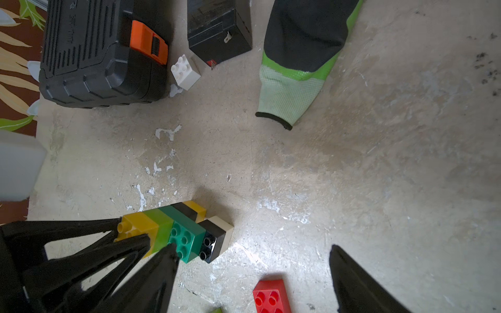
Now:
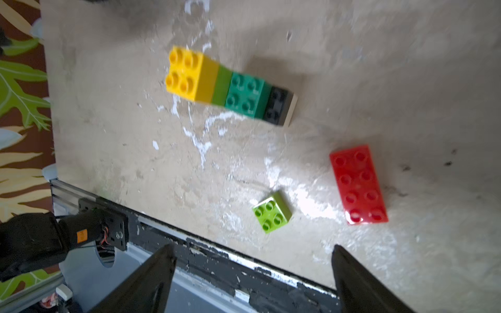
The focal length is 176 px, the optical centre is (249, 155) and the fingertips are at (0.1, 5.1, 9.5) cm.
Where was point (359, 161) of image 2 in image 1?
[271, 304]
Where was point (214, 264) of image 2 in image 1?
out of view
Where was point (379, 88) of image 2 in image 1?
[289, 236]
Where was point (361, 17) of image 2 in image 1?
[275, 180]
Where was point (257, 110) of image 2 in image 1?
[190, 256]
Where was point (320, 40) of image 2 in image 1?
[249, 188]
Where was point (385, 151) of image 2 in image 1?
[297, 289]
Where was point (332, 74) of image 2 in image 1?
[258, 216]
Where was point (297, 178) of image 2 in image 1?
[235, 299]
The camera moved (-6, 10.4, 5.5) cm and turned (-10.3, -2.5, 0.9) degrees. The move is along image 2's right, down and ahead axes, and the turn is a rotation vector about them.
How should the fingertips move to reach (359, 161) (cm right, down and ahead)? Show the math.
Same point in image 1: (271, 304)
Lens distortion: small, but non-square pixels can throw off triangulation
Depth by eye: about 15.1 cm
Right of the camera = (x - centre x) * depth / focal length = (359 - 249) * 15.1 / 176 = 9.4 cm
Down from the camera = (y - centre y) * depth / focal length = (161 - 155) * 15.1 / 176 = 0.5 cm
Offset = (right, down, depth) - fingertips = (9.4, 0.5, 15.1) - (0.1, 5.1, 9.5) = (9.3, -4.6, 5.6) cm
Between the fingers? no
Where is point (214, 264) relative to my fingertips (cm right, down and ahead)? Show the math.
Same point in image 1: out of view, so can't triangulate
Depth by eye: about 26.8 cm
Right of the camera: about -5.3 cm
Down from the camera: about 15.4 cm
Offset = (right, down, depth) - fingertips = (-5.3, 15.4, 26.8) - (0.1, 5.1, 9.5) = (-5.4, 10.3, 17.3) cm
Between the fingers? no
